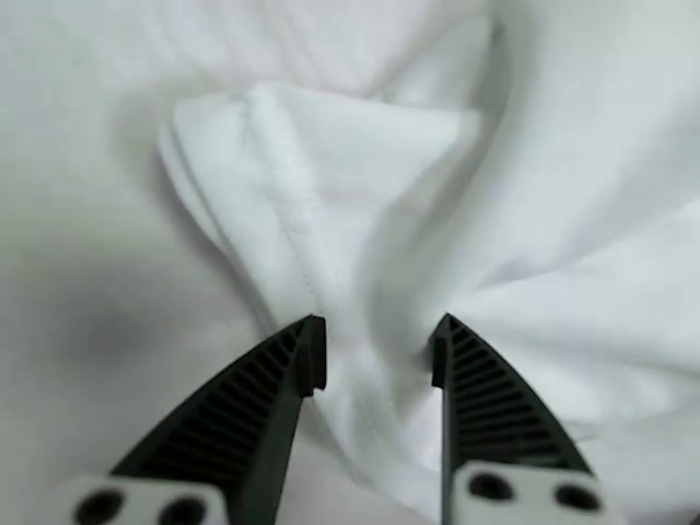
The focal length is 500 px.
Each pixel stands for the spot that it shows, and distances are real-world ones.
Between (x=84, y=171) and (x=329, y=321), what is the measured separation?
0.236 ft

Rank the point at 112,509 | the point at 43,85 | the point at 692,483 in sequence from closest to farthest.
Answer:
1. the point at 112,509
2. the point at 43,85
3. the point at 692,483

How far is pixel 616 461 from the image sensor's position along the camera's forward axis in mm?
186

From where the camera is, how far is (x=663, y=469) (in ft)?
0.613

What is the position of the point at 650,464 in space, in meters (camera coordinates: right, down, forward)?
(0.115, 0.077, 0.183)

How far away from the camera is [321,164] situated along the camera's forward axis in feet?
0.404

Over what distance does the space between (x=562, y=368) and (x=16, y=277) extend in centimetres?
15.7

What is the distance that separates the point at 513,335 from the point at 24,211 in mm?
133

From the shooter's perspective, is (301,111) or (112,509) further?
(301,111)

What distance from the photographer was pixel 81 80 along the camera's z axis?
11.0cm

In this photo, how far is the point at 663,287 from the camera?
14.8cm

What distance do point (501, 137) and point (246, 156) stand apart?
0.063 meters

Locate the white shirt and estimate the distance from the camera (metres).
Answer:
[305,185], 0.124 metres

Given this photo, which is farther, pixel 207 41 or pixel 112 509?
pixel 207 41

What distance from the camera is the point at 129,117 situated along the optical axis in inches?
4.57

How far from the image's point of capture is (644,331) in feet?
0.496

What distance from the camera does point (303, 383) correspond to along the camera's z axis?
0.115 m

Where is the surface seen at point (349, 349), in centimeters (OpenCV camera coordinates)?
(0.3, 2.7, 14.5)
